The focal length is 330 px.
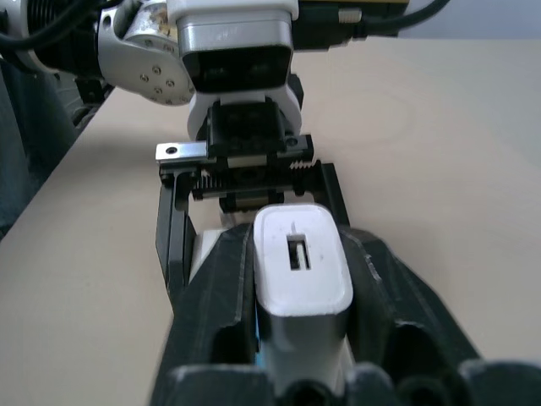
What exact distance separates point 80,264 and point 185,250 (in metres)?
0.087

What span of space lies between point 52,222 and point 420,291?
229mm

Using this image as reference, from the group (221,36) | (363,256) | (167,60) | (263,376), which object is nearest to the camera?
(263,376)

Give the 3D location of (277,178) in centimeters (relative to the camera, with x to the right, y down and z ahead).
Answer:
(0.6, -1.2, 17.0)

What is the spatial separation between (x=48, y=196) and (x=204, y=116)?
5.87 inches

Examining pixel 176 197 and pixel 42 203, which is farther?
pixel 42 203

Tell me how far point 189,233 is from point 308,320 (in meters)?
0.091

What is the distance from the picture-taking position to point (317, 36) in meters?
0.132

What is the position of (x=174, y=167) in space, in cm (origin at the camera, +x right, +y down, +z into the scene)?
(-4.3, -1.7, 15.7)

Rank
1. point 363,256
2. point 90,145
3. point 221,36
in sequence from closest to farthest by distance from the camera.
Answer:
point 363,256 < point 221,36 < point 90,145

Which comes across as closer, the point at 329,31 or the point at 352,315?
the point at 352,315

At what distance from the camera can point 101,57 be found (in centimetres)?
21.2

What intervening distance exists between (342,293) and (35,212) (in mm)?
231

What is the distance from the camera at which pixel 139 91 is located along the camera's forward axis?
0.230 m

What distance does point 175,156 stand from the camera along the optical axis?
15.6 centimetres

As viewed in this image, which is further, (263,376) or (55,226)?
(55,226)

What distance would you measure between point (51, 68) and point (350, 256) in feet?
0.784

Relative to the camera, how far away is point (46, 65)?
0.219 meters

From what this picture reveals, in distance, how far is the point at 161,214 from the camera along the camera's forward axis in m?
0.148

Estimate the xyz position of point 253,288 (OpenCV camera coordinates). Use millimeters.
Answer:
(-3, 18, 70)

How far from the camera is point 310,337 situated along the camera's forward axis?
74 millimetres

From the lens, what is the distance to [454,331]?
0.060 metres

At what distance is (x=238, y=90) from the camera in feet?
0.495
